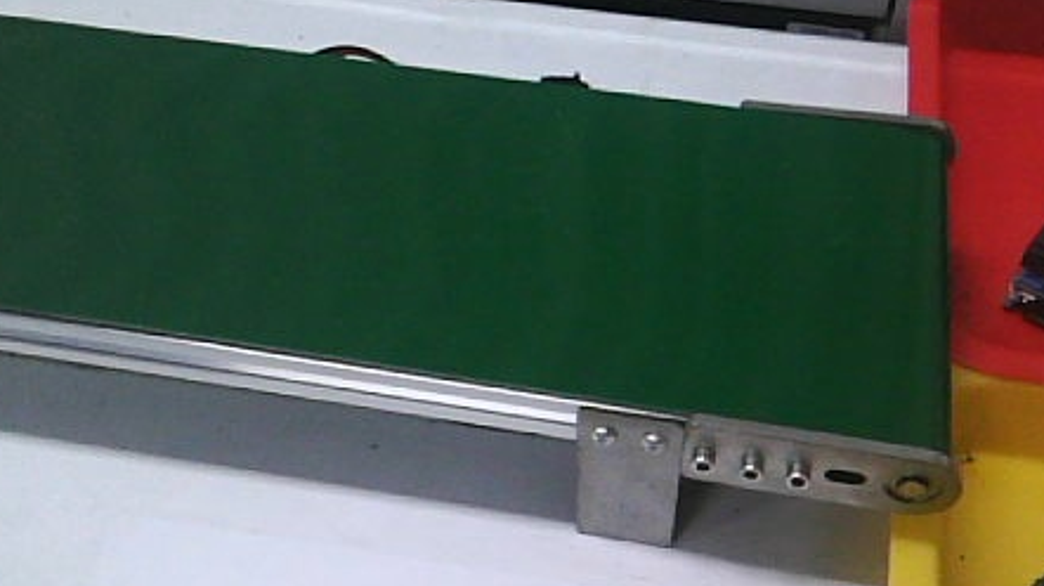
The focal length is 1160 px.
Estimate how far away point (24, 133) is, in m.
0.430
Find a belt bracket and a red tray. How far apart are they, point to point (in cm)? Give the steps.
Belt bracket: at (634, 483), depth ≈ 37.2 cm
Red tray: at (995, 168), depth ≈ 51.6 cm
Difference across the image ≈ 21.0 cm
Depth difference = 51.6 - 37.2 = 14.4 cm
Total distance = sqrt(difference across the image^2 + depth difference^2) = sqrt(21.0^2 + 14.4^2) = 25.5 cm
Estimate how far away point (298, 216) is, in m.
0.401
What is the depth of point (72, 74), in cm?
45.2
